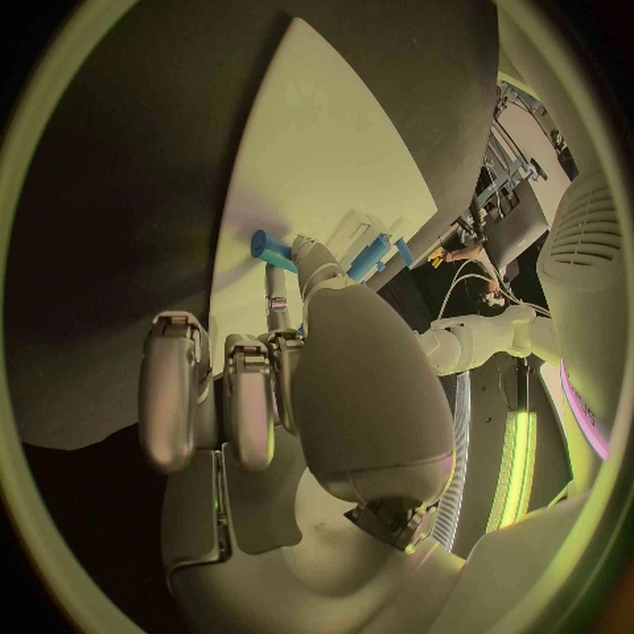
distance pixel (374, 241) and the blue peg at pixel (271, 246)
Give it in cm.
roughly 11.7cm
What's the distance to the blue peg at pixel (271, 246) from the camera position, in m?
roughly 0.106m
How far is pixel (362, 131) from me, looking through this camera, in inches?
roughly 3.1in
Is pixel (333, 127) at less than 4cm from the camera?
no
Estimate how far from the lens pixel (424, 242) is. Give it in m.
roughly 0.486m
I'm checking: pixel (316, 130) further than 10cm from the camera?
no
